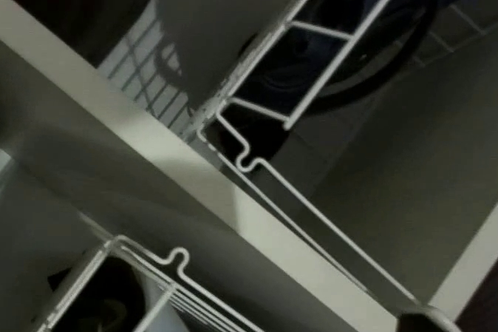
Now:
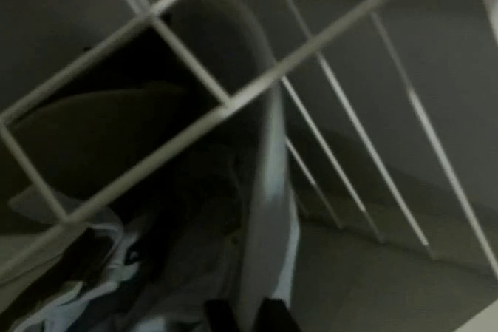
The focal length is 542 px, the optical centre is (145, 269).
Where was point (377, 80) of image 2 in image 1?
[237, 272]
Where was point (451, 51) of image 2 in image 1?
[258, 263]
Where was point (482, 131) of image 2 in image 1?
[304, 301]
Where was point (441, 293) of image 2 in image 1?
out of view
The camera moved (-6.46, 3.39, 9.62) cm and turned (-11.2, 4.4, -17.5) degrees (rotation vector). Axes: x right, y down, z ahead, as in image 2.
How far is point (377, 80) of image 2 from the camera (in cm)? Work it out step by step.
Match in image 1: (237, 272)
Lens distortion: small
With the camera's turn undone = (237, 272) rotated by (11.2, -4.4, 17.5) degrees = (207, 189)
Shift in x = 207 - 377 = -170 px
Pixels from centre = 207 - 145 = 62 px
Depth = (focal length · move right - pixels from centre · move ahead) / shift = (542 · (-6.46) - 62 · 9.62) / (-170) = (-3501.32 - 596.44) / (-170) = -4097.76 / (-170) = 24.1 cm
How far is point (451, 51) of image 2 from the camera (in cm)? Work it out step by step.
Match in image 1: (258, 263)
Lens distortion: small
With the camera's turn undone = (258, 263) rotated by (11.2, -4.4, 17.5) degrees = (230, 186)
Shift in x = 230 - 451 = -221 px
Pixels from centre = 230 - 145 = 85 px
Depth = (focal length · move right - pixels from centre · move ahead) / shift = (542 · (-6.46) - 85 · 9.62) / (-221) = (-3501.32 - 817.7) / (-221) = -4319.02 / (-221) = 19.5 cm
